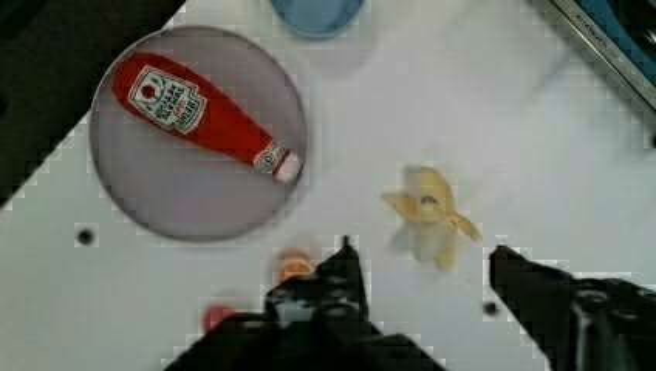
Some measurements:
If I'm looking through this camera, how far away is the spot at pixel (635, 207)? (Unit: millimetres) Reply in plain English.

555 mm from the camera.

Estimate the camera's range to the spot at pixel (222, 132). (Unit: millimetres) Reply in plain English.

514 mm, roughly.

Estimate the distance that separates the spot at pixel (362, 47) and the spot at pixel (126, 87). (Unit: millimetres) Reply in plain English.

The distance is about 267 mm.

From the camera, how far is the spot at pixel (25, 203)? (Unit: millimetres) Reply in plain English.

It's about 561 mm away.

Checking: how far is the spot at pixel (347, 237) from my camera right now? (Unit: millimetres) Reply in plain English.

It's 556 mm away.

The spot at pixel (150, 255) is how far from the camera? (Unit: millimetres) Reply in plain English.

Approximately 558 mm.

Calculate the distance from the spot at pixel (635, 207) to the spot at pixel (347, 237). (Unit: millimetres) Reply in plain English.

Somewhere around 335 mm.

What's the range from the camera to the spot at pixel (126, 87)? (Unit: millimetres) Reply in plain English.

It's about 508 mm away.

